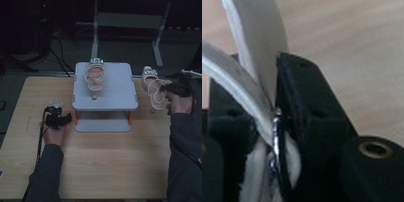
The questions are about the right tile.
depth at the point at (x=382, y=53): 0.278 meters
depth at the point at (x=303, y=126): 0.082 meters
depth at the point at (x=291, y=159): 0.085 meters
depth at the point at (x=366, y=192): 0.068 meters
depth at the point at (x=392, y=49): 0.277 meters
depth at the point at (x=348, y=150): 0.078 meters
